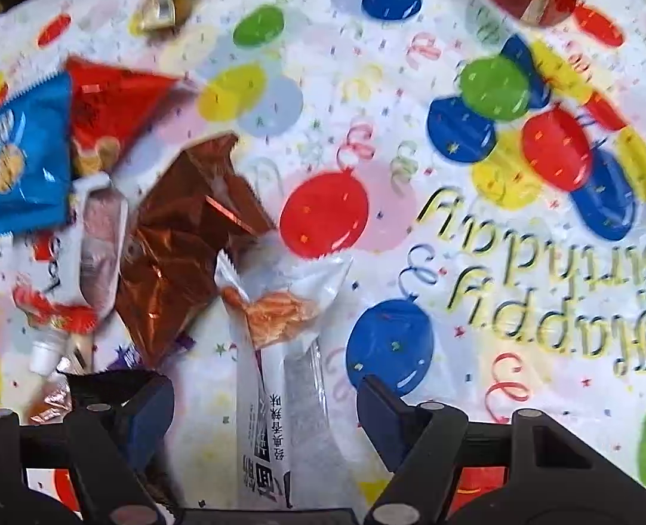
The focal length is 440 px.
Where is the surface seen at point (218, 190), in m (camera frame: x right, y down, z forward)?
(-0.042, -0.030, 0.179)

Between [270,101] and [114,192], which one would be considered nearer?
[114,192]

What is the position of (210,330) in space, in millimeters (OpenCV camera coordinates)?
(-54, 33, 208)

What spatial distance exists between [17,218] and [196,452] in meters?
0.151

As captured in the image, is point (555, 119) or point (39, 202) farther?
point (555, 119)

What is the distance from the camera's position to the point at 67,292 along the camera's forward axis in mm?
195

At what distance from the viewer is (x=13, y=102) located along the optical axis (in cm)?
18.9

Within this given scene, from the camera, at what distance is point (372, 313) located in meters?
0.200

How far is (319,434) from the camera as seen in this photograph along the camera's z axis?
0.184 m

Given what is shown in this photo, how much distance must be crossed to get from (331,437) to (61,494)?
0.490 feet

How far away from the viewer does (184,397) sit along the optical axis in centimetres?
19.7

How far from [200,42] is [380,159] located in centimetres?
16.8

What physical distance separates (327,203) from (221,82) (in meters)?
0.117

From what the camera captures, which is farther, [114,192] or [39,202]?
[114,192]

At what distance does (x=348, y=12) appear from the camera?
0.278 metres

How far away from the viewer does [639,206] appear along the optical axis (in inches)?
7.60

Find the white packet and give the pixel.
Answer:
(288,358)

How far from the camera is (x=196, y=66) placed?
0.278 meters
